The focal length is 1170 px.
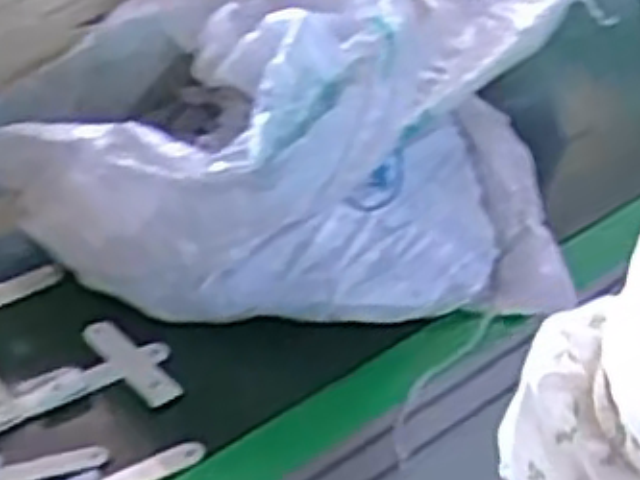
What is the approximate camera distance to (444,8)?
0.920 m

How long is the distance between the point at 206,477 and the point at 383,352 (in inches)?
5.86

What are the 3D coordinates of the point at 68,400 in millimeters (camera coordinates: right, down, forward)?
(-166, 107, 785)

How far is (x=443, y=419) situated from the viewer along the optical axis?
31.81 inches

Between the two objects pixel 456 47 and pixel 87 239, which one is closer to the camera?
pixel 87 239

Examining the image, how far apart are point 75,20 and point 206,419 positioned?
0.324 meters

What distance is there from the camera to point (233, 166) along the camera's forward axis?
70.9cm

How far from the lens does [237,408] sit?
0.765m

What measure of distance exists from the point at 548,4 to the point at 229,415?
1.493 ft

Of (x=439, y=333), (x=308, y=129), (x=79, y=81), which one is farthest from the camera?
(x=79, y=81)

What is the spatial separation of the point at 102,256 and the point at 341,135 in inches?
7.32

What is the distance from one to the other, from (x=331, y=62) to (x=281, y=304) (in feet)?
0.561

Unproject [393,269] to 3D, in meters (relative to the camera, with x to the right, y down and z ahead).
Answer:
(0.050, 0.020, 0.799)

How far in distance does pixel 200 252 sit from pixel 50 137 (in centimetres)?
12.8

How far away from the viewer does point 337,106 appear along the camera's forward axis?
72.3 cm

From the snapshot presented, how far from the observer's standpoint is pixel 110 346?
817 mm

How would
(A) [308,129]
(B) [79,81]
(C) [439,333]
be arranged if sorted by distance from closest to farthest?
(A) [308,129] < (C) [439,333] < (B) [79,81]

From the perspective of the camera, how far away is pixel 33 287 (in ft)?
2.875

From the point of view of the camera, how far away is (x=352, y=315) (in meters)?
0.816

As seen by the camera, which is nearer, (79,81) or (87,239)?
(87,239)

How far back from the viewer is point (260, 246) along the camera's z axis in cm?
77.6

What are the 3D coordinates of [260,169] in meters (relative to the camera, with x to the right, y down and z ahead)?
(-0.035, -0.042, 0.711)

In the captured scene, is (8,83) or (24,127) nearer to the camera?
(24,127)
